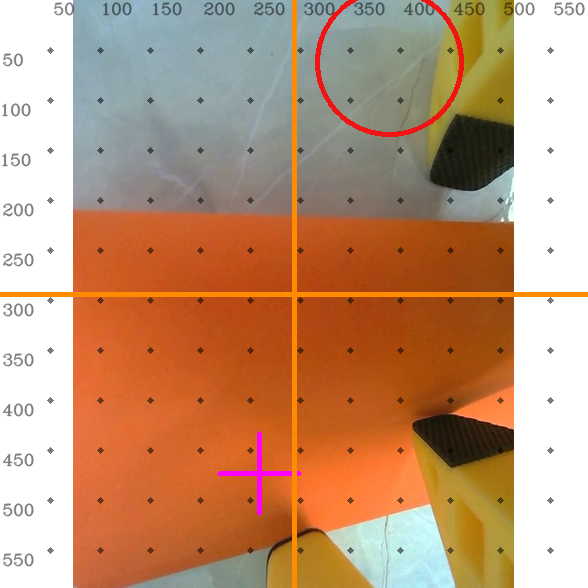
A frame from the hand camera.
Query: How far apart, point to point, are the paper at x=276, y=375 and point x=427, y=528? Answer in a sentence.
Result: The distance is about 7.1 cm.
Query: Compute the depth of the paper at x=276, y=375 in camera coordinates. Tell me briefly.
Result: 7.5 cm from the camera.
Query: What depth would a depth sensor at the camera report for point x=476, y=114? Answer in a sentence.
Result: I'd estimate 6.7 cm.
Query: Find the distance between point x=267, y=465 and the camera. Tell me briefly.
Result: Roughly 8.0 cm.
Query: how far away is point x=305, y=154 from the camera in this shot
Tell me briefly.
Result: Roughly 6.7 cm.
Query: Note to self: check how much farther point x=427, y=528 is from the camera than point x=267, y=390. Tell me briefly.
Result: 2.8 cm farther.
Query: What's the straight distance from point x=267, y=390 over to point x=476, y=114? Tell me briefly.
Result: ~6.8 cm
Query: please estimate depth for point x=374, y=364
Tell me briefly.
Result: Approximately 8.2 cm.
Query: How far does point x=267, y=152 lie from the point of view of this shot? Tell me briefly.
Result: Roughly 6.5 cm.
